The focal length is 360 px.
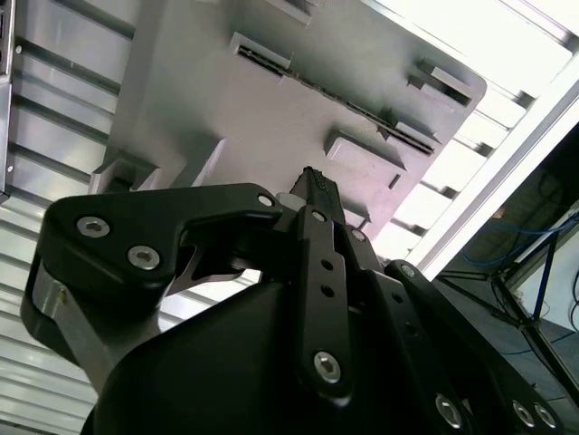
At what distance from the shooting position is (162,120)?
0.250m

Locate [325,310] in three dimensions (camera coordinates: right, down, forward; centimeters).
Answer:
(0.8, 2.1, 8.0)

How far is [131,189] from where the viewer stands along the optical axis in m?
0.236

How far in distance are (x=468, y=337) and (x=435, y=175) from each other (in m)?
0.193

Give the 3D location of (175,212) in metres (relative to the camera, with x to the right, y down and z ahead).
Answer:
(-0.029, -0.001, 0.093)

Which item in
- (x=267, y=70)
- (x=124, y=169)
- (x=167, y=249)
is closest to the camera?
(x=167, y=249)

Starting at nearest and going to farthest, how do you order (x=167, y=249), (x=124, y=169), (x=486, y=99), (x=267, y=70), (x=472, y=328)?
(x=167, y=249)
(x=472, y=328)
(x=267, y=70)
(x=486, y=99)
(x=124, y=169)

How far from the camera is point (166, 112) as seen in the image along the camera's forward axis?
0.247 metres

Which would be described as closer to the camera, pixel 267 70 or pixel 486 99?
pixel 267 70

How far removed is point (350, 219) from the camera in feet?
0.903

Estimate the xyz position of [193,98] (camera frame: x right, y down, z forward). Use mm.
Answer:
(-64, -78, 241)

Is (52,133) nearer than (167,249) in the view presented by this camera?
No

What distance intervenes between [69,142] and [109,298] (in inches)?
9.64

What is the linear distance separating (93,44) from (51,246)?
0.700 feet

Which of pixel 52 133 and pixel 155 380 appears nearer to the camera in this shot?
pixel 155 380

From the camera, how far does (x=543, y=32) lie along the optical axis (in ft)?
0.717

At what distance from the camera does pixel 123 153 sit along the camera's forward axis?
0.864 feet

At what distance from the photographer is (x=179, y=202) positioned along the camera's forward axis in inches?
3.84

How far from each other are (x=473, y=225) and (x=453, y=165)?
6.0 centimetres

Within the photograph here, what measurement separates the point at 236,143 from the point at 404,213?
0.470ft

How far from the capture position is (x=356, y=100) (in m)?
0.238

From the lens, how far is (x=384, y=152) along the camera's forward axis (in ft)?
0.833

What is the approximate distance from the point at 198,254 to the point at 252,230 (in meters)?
0.018
